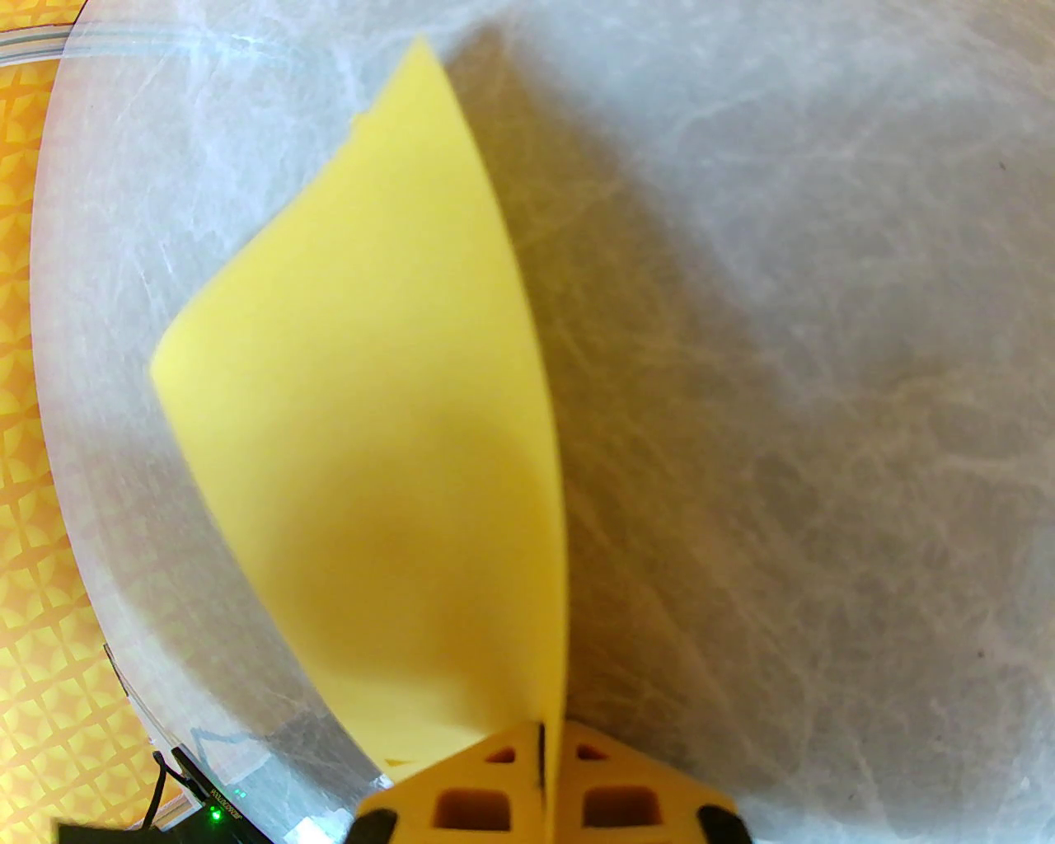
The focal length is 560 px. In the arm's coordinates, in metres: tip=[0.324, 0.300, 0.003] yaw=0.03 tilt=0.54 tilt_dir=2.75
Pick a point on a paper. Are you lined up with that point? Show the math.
Paper: at (353, 382)
Going straight down, the gripper lands at: (549, 726)
Error right in the image ≈ -0.033 m
Error up in the image ≈ 0.060 m
Image right, in the arm's axes = (cos(yaw), sin(yaw)) = (cos(0.03), sin(0.03)) = (1.000, 0.030)
Image up, in the arm's axes = (-sin(yaw), cos(yaw)) = (-0.030, 1.000)
Move = error right × image right + error up × image up = -0.033 × (1.000, 0.030) + 0.060 × (-0.030, 1.000) = (-0.035, 0.059) m
Target = tip + move = (0.324, 0.300) + (-0.035, 0.059) = (0.289, 0.359) m
Distance to move = √((-0.035)² + 0.059²) = 0.069 m
Lined up (within 0.02 m)? 0.069 ≥ 0.02, so no
